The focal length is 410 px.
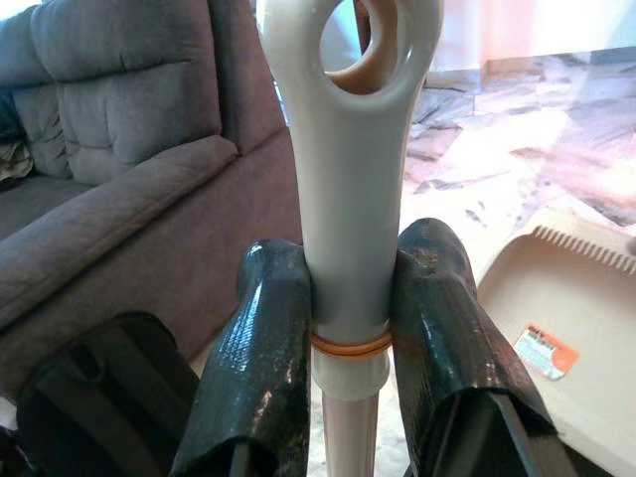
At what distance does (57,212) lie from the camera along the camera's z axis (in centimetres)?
83.1

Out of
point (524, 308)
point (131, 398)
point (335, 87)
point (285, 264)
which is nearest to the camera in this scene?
point (335, 87)

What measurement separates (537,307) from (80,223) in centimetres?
80.9

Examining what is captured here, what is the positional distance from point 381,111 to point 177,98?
0.94m

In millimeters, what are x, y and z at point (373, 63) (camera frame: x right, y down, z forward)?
(9, -31, 73)

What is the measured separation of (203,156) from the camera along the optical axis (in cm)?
91.4

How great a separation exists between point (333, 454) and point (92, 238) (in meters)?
0.79

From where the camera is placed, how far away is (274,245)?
98 millimetres

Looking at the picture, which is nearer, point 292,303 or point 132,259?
point 292,303

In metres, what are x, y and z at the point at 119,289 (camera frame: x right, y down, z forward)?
(-0.407, 0.106, 0.815)

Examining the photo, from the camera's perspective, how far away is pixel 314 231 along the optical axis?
83mm

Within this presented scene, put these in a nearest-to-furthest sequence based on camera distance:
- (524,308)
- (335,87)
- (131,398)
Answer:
(335,87) → (524,308) → (131,398)

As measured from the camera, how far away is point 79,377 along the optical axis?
29.06 inches

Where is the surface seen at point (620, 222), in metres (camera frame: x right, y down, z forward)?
(0.847, -0.043, 1.144)

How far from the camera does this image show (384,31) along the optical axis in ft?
0.23

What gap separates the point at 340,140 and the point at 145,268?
2.828 feet

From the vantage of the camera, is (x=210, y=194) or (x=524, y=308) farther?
(x=210, y=194)

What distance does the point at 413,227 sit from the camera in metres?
0.11

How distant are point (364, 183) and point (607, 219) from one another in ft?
4.48

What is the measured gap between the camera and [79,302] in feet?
2.55

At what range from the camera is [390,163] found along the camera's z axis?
0.07 meters

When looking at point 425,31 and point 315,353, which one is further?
point 315,353

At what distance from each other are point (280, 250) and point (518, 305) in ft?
1.74
